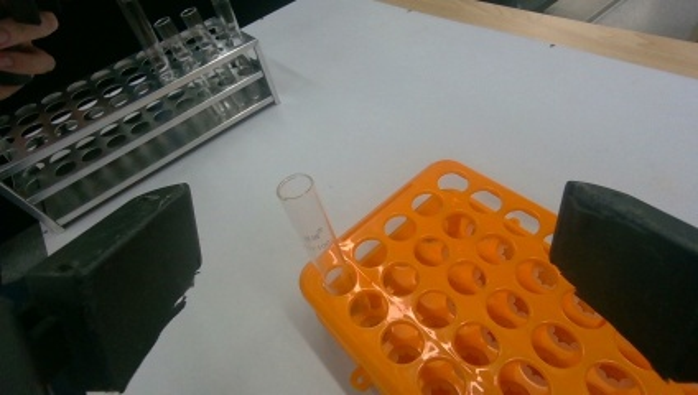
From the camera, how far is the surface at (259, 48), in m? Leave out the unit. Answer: 0.344
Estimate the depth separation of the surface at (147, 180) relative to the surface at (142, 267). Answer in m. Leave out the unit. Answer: 0.278
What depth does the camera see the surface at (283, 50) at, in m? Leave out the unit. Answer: 0.474
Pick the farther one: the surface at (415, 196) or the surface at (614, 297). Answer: surface at (415, 196)
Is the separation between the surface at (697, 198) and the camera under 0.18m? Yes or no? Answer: No
